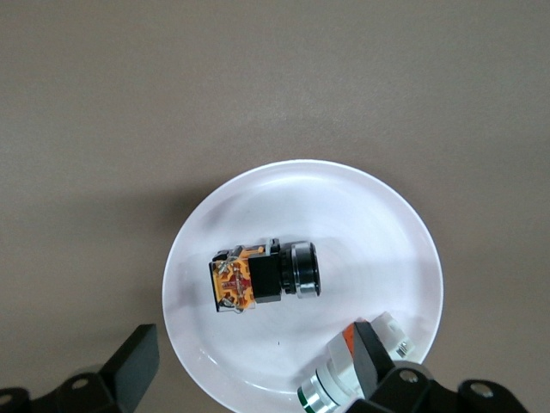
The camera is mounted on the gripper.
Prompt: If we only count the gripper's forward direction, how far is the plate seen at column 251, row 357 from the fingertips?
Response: Approximately 70 mm.

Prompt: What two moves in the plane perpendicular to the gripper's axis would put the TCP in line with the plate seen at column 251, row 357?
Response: 7 mm left and 57 mm down.

